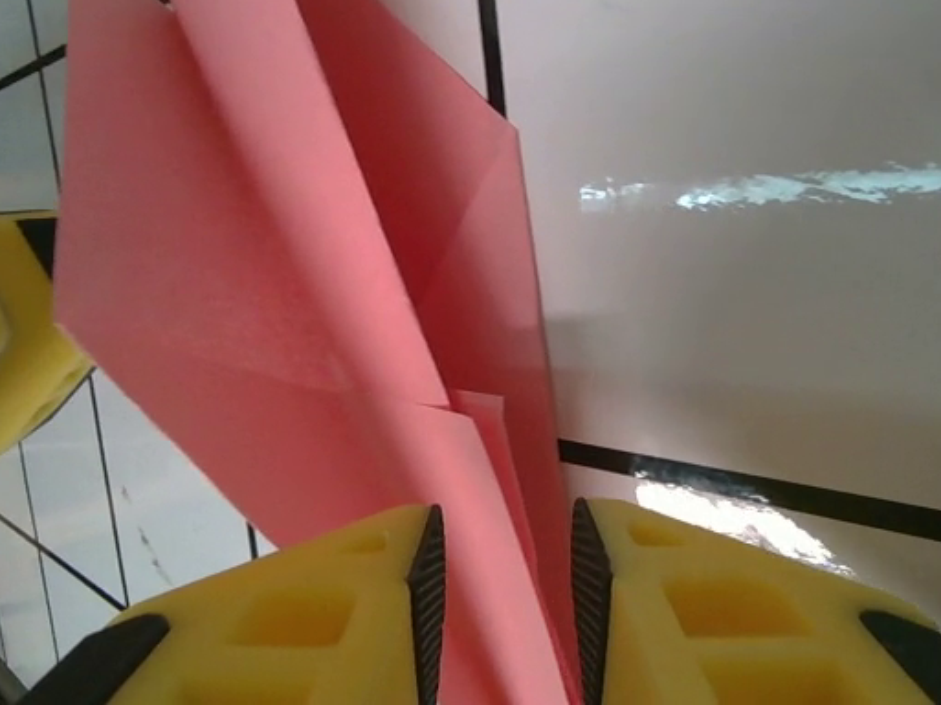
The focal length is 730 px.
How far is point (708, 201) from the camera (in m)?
0.098
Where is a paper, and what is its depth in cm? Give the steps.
Location: (296, 250)
Edge pixels: (188, 453), (516, 138)
Apparent span = √((516 - 188)² + (453 - 138)²) = 455 px
Actual span ≈ 8.0 cm
Depth = focal length × actual span / apparent span = 730 × 8.0 / 455 = 12.8 cm
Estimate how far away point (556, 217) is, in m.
0.114
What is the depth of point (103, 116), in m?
0.138
